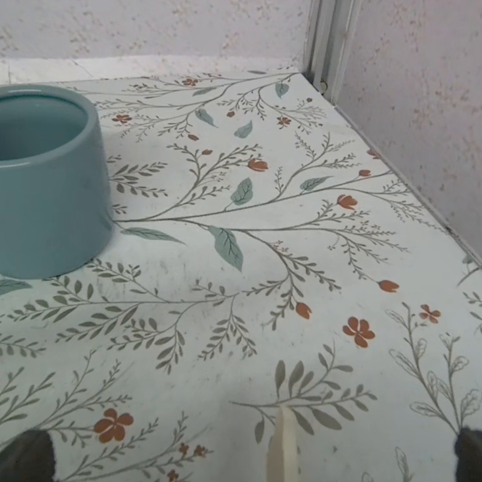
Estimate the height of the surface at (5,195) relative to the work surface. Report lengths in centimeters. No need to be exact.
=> 6 cm
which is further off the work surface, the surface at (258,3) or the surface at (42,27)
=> the surface at (258,3)
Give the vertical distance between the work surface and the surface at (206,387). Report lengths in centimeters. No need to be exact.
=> 0 cm
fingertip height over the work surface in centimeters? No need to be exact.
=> 9 cm
